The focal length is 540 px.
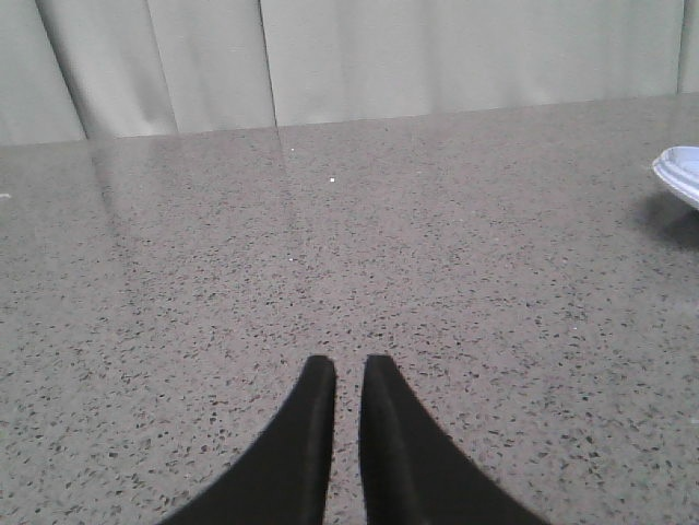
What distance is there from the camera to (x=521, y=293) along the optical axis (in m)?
0.273

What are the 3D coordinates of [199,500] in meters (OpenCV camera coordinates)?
(-0.018, 0.031, 0.064)

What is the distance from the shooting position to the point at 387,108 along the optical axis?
606 mm

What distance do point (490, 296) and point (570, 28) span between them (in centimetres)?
41.1

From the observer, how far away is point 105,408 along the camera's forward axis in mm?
227

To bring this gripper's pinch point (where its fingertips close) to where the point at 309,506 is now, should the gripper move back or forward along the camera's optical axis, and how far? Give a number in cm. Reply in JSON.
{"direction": "back", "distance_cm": 5.3}

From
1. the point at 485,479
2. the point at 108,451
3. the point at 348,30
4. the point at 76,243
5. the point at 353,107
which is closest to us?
the point at 485,479

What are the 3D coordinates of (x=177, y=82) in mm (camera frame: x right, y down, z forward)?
(-191, -175, 598)

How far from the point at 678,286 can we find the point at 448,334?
0.118 meters

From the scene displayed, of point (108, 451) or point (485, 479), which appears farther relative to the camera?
point (108, 451)

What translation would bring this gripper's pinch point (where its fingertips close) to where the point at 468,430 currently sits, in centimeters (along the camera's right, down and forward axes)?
(4.3, 3.6, 8.1)

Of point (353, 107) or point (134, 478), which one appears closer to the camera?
point (134, 478)

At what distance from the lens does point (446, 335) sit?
248 mm

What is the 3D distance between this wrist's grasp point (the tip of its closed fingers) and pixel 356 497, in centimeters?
7.9

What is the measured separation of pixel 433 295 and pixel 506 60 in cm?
39.4

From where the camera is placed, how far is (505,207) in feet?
1.208

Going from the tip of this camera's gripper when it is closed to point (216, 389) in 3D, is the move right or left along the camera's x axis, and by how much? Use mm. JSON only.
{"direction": "left", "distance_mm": 56}

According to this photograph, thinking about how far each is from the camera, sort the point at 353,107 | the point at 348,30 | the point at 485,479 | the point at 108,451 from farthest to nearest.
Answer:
the point at 353,107 → the point at 348,30 → the point at 108,451 → the point at 485,479

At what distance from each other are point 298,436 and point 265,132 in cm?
55.1

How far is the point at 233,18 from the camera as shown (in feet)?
1.854

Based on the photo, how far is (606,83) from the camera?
58.3 cm

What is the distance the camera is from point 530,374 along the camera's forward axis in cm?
22.0

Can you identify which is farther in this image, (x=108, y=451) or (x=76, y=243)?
(x=76, y=243)

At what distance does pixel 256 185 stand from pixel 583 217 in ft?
0.837

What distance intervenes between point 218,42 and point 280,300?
0.390 m

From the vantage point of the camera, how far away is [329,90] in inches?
23.50

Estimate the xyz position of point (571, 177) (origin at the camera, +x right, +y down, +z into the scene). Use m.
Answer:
(0.164, -0.047, 0.401)
